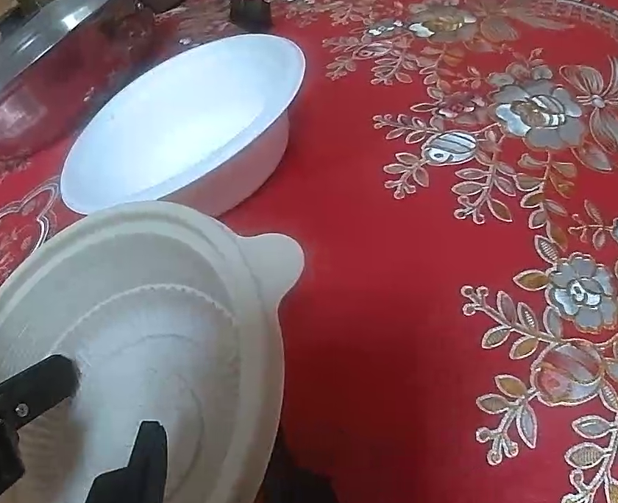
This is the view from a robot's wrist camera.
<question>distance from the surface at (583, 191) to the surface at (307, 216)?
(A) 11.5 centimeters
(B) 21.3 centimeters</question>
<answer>(A) 11.5 centimeters</answer>
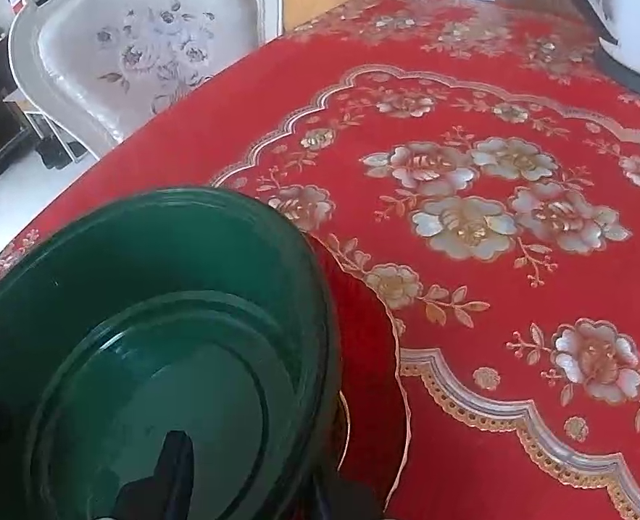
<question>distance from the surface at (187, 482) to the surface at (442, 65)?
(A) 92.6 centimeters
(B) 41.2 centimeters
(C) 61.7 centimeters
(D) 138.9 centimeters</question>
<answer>(B) 41.2 centimeters</answer>
